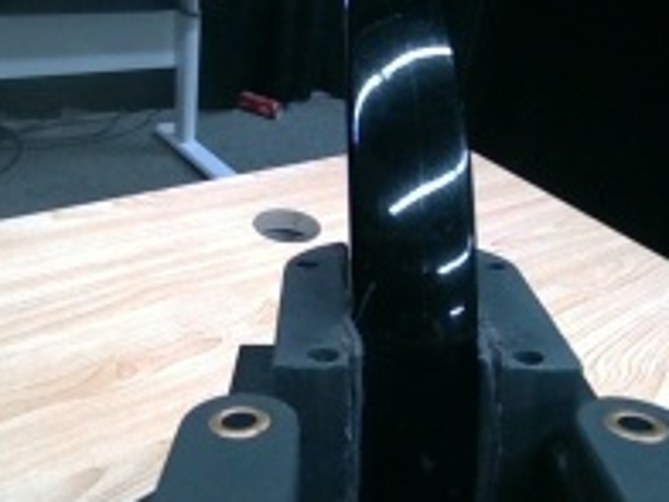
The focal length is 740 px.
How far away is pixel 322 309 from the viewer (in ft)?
0.298

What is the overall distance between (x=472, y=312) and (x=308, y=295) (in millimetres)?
21

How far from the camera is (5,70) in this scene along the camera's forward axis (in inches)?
67.06

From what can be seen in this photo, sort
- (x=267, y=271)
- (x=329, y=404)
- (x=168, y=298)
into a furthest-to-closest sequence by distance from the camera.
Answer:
(x=267, y=271), (x=168, y=298), (x=329, y=404)

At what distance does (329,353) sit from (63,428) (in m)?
0.305

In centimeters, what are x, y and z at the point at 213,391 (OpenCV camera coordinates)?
(-6.3, 7.3, 38.6)

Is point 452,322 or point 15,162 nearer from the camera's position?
point 452,322

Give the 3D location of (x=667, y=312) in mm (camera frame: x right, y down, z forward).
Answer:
(233, 43, 520)

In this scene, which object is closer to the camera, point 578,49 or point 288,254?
point 288,254

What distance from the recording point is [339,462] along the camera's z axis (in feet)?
0.259

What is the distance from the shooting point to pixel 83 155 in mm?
1960

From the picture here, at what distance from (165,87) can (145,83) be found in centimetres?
6.9

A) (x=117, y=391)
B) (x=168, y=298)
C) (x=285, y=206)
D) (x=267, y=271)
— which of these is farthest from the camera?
(x=285, y=206)

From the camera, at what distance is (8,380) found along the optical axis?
1.209 ft

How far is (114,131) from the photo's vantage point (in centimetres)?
211.0

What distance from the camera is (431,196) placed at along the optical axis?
0.088m

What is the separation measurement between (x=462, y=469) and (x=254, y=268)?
41.2 cm

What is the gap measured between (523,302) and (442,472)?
0.024 meters

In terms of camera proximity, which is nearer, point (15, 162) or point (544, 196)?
point (544, 196)

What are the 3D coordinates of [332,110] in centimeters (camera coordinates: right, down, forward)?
(-0.7, -49.2, 262.9)

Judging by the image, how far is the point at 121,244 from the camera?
492mm

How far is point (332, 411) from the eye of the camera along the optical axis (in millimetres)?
78
